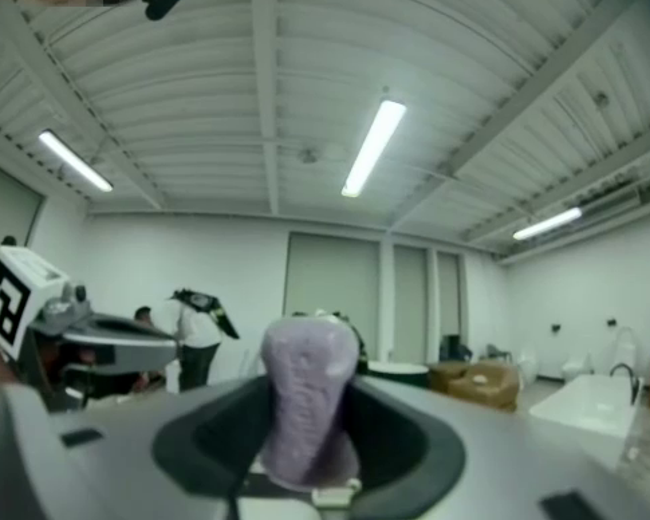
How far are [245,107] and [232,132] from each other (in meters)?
0.338

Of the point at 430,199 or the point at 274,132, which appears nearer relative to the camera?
the point at 274,132

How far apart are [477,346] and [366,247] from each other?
295.0cm

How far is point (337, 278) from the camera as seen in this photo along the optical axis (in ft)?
10.740

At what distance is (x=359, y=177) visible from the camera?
193.6 centimetres

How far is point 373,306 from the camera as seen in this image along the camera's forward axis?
326.7 centimetres

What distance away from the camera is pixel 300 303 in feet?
10.012

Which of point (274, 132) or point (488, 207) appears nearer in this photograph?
point (274, 132)

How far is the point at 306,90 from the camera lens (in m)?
1.373

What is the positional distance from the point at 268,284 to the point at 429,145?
8.911 ft

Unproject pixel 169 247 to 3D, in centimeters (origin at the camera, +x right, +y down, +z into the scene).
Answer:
(-253.8, -25.6, 276.3)

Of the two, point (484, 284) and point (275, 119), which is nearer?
point (275, 119)

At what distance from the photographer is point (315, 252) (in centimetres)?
331.5

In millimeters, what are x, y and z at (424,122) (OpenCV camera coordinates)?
(919, -1266, 1593)

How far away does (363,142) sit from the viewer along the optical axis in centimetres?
151.8

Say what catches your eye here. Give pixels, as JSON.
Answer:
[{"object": "soap", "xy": [306, 371]}]

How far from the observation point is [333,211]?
319.5cm

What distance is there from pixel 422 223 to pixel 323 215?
5.812ft
